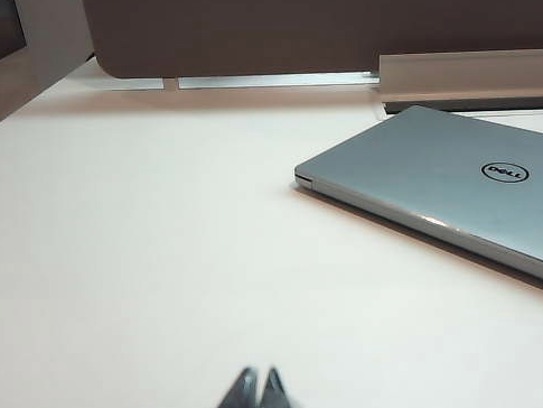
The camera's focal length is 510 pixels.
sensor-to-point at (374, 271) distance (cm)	37.7
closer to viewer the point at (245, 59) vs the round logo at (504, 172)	round logo at (504, 172)
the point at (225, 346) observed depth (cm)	32.6
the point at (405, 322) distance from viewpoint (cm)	33.0
